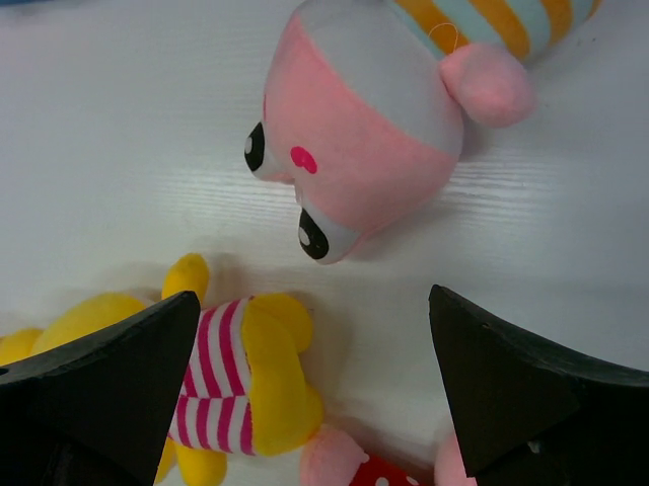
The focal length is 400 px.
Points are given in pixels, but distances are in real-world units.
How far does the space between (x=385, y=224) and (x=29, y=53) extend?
0.314 metres

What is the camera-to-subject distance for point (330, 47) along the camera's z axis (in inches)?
6.31

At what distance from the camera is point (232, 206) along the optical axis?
0.882ft

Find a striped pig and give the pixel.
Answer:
(356, 152)

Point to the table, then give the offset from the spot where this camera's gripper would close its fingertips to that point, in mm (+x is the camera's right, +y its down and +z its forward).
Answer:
(121,132), offset (-144, -102, 140)

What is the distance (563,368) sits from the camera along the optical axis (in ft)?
0.240

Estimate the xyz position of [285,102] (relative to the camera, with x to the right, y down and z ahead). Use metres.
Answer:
(-0.018, -0.062, 0.172)

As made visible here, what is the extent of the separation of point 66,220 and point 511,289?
1.054ft

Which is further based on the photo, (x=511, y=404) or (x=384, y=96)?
(x=384, y=96)

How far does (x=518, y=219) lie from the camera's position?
0.726ft

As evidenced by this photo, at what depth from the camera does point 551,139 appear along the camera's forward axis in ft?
0.703

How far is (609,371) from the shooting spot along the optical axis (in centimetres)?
7.1

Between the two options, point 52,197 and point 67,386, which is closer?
point 67,386

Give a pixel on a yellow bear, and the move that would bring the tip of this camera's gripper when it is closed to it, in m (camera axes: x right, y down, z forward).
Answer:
(243,384), offset (-0.034, 0.046, 0.040)

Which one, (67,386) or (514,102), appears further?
(514,102)

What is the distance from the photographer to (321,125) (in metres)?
0.163

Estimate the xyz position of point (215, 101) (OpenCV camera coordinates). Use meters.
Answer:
(-0.074, -0.097, 0.267)

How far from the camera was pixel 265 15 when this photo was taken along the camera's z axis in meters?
0.253

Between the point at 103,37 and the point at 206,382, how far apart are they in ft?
0.851

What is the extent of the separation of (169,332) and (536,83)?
0.716ft
